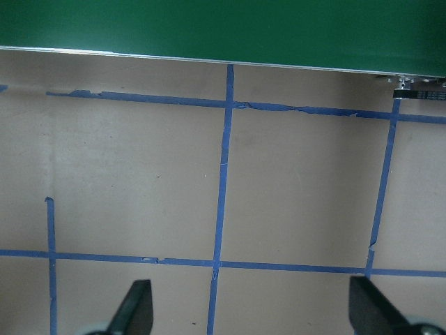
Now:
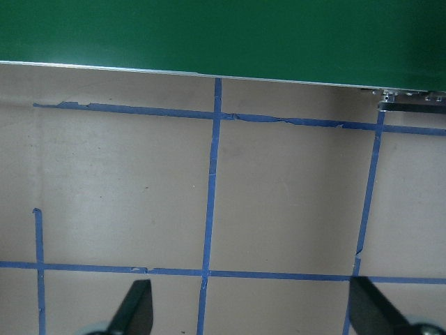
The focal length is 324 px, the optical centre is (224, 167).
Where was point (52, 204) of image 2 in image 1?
[64, 192]
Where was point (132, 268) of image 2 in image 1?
[143, 258]
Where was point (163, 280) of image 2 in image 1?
[174, 270]
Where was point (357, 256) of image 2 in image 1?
[370, 248]
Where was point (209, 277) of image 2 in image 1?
[220, 268]
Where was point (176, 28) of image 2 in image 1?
[189, 13]
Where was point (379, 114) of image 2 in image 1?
[394, 102]
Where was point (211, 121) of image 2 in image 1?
[223, 109]
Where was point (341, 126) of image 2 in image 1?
[355, 115]
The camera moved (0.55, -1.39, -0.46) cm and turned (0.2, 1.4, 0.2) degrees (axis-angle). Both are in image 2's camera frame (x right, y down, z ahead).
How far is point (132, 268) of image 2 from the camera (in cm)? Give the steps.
Match in image 1: (143, 258)
Lens distortion: small
Without the rotation = (143, 258) rotated by (-0.2, -1.4, -0.2) degrees = (135, 260)
Parallax in y = 260 − 268 = -8 px, too small to triangulate
Depth by eye ≈ 49.4 cm
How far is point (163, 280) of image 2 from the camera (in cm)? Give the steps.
Match in image 1: (174, 270)
Lens distortion: small
Without the rotation = (174, 270) rotated by (-0.2, -1.4, -0.2) degrees = (166, 272)
Parallax in y = 272 − 280 = -8 px, too small to triangulate
Depth by eye ≈ 50.0 cm
